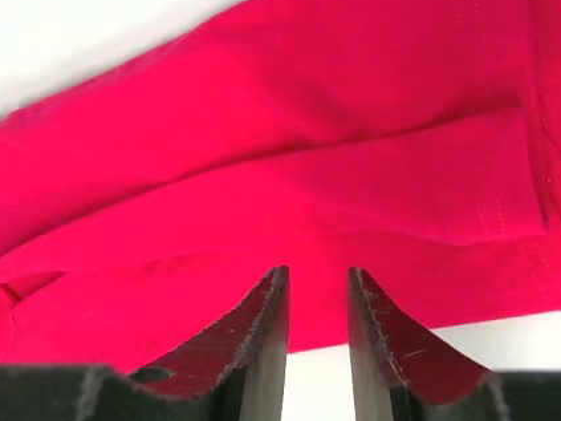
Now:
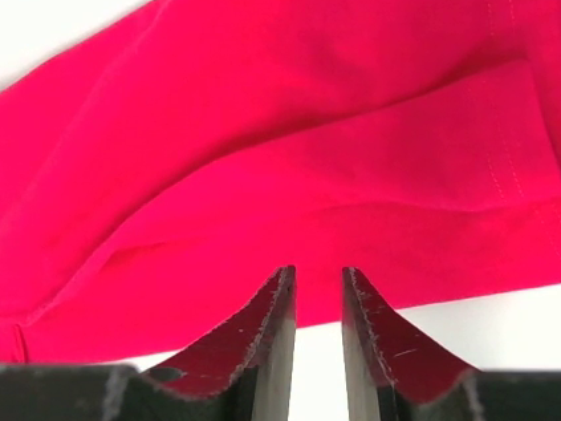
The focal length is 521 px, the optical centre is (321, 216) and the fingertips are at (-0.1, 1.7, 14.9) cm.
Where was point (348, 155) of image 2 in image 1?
[340, 185]
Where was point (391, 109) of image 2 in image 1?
[382, 142]
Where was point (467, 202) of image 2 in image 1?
[454, 235]
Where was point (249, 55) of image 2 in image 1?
[250, 94]
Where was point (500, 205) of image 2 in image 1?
[485, 240]
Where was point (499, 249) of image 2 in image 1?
[485, 279]
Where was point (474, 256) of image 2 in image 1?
[463, 286]
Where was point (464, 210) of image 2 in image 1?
[452, 244]
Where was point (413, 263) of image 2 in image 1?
[405, 291]
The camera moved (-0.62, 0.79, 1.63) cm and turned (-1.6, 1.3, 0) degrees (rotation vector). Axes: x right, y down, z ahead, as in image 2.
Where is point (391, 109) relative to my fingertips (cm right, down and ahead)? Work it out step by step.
In image 1: (382, 142)
Lens distortion: small
With the camera's turn undone = (382, 142) rotated by (1.6, -1.3, 0) degrees = (370, 127)
Parallax in x = 370 - 391 = -21 px
Pixels from centre = 370 - 321 = 49 px
Depth = (focal length * move right - pixels from centre * move ahead) / parallax = (521 * (-0.62) - 49 * 1.63) / (-21) = (-323.02 - 79.87) / (-21) = -402.89 / (-21) = 19.2 cm
Right of the camera = (x - centre x) * depth / focal length = (391 - 321) * 19.2 / 521 = 2.6 cm
Down from the camera = (y - centre y) * depth / focal length = (109 - 216) * 19.2 / 521 = -3.9 cm
Offset = (right, down, depth) - fingertips = (2.6, -3.9, 19.2) - (-0.1, 1.7, 14.9) = (2.7, -5.6, 4.3) cm
Between the fingers? no
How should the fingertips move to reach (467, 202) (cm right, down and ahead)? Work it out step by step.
In image 1: (454, 235)
Lens distortion: small
With the camera's turn undone = (454, 235) rotated by (1.6, -1.3, 0) degrees = (441, 220)
Parallax in x = 441 - 467 = -26 px
Pixels from centre = 441 - 321 = 120 px
Depth = (focal length * move right - pixels from centre * move ahead) / parallax = (521 * (-0.62) - 120 * 1.63) / (-26) = (-323.02 - 195.6) / (-26) = -518.62 / (-26) = 19.9 cm
Right of the camera = (x - centre x) * depth / focal length = (467 - 321) * 19.9 / 521 = 5.6 cm
Down from the camera = (y - centre y) * depth / focal length = (202 - 216) * 19.9 / 521 = -0.5 cm
Offset = (right, down, depth) - fingertips = (5.6, -0.5, 19.9) - (-0.1, 1.7, 14.9) = (5.7, -2.2, 5.0) cm
Between the fingers? no
